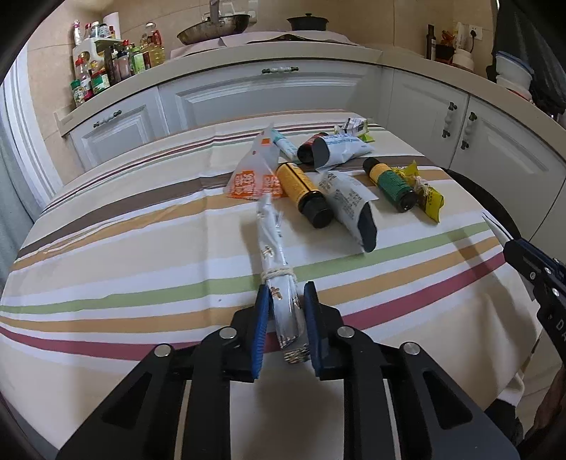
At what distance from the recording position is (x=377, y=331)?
10.8 centimetres

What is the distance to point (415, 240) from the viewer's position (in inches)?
5.96

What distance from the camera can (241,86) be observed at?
0.560 m

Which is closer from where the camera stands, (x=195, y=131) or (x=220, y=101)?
(x=195, y=131)

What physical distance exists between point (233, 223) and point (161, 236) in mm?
67

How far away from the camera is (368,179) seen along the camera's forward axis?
0.689ft

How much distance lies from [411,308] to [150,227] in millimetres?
223

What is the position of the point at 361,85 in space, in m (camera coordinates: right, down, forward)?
(0.287, -0.577, 0.641)

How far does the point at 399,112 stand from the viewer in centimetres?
62.8

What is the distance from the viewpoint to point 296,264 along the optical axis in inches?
5.68

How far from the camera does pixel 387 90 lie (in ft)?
2.071

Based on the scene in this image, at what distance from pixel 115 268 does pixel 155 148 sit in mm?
288

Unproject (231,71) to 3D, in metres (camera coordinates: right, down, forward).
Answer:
(-0.169, -0.513, 0.511)

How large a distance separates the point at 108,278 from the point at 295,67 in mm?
729

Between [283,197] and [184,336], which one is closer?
[184,336]

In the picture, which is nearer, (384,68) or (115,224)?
(115,224)

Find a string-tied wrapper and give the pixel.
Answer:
(272, 254)

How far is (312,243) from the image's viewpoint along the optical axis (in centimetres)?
15.5
